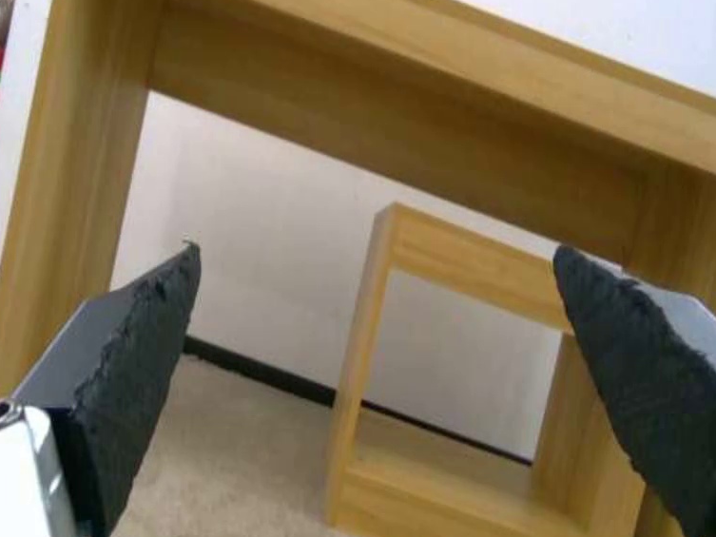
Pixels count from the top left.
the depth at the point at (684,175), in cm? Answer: 109.7cm, roughly.
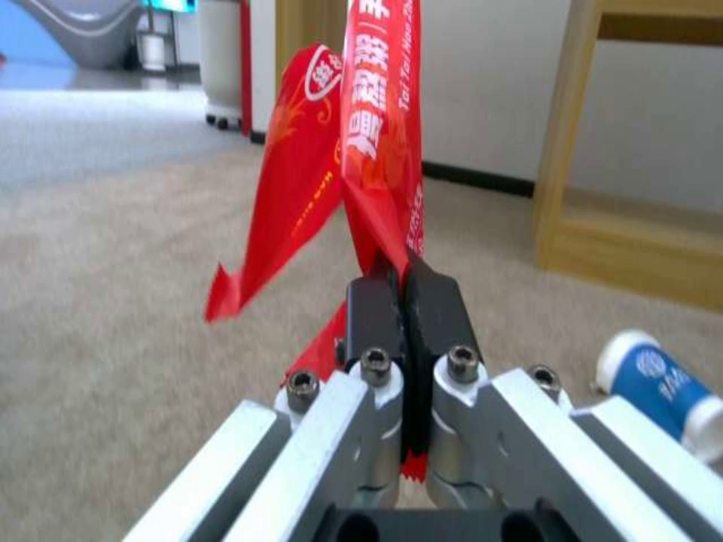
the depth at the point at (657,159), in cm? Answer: 126.7cm, roughly.
